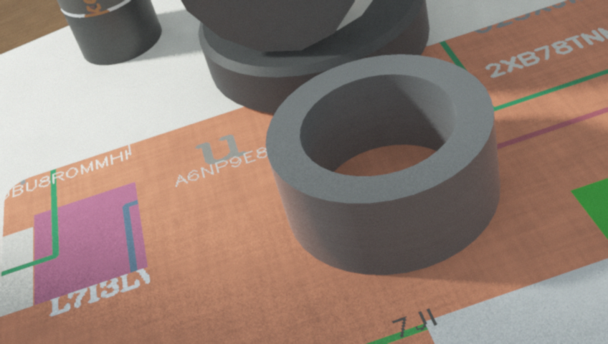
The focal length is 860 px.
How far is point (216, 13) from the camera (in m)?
0.483
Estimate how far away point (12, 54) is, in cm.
64.0
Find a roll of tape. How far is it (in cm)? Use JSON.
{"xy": [397, 203], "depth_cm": 37.2}
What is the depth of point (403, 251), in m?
0.391
